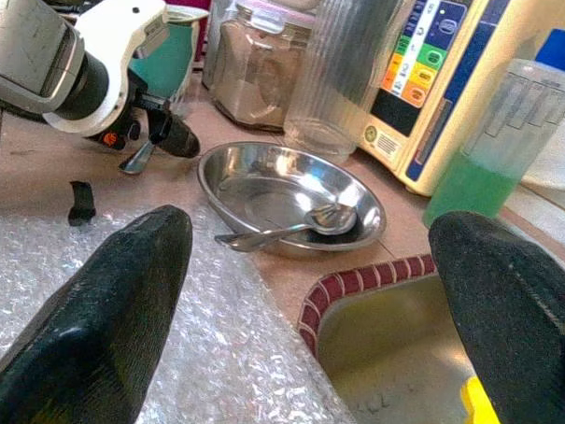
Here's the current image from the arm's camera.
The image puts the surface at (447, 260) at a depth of 92 millimetres.
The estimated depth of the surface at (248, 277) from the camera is 224 millimetres.
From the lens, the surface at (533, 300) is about 63 millimetres away.
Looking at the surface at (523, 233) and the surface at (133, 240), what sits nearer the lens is the surface at (133, 240).
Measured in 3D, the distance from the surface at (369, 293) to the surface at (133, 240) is 245 millimetres.
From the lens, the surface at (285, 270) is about 261 millimetres away.
